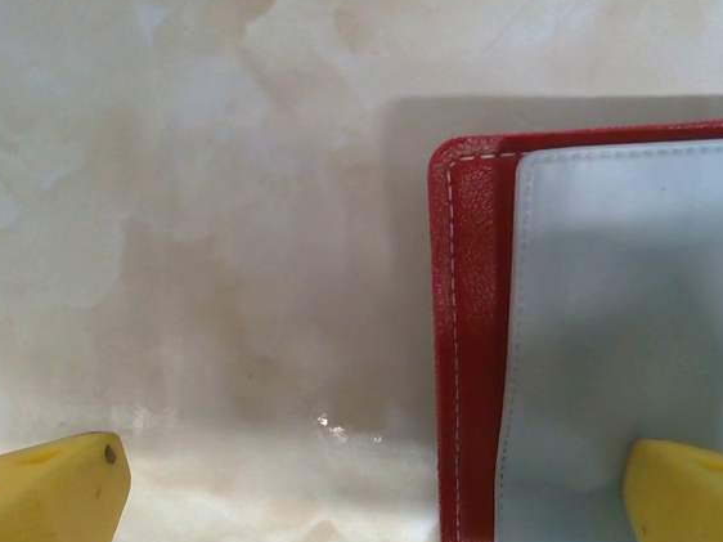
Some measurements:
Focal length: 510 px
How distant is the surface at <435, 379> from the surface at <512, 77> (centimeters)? 5.7
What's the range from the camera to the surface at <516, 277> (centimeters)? 8.8
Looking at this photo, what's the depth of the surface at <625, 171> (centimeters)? 8.0
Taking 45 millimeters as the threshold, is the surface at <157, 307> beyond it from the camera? yes
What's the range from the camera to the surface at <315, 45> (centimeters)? 9.2
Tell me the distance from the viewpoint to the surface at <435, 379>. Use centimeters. 9.9
